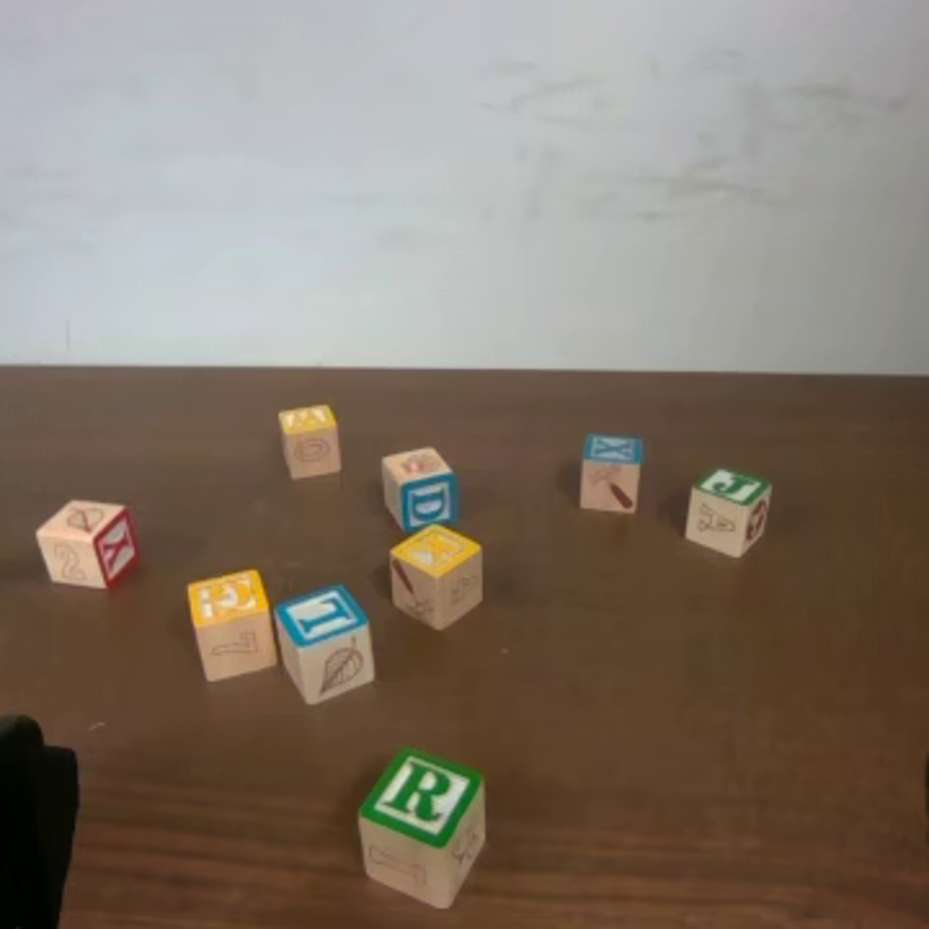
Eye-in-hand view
Query: I'm about to grab the yellow-faced cube seen at (225, 597). How wide is it, in mm? A rough figure will do.
Result: About 30 mm.
Query: Need depth of the yellow-faced cube seen at (225, 597) from the camera. I need it in mm. A rough figure will do.
Result: About 347 mm.
